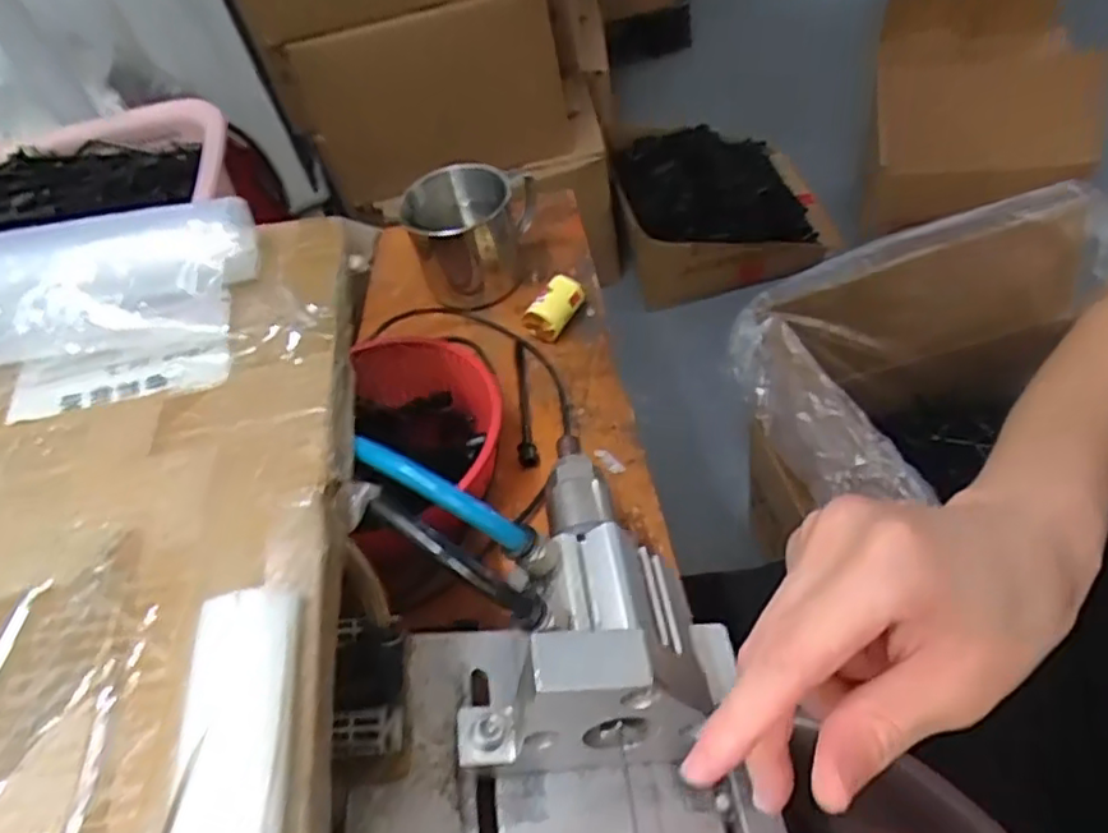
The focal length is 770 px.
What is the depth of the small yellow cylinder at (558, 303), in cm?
48.8
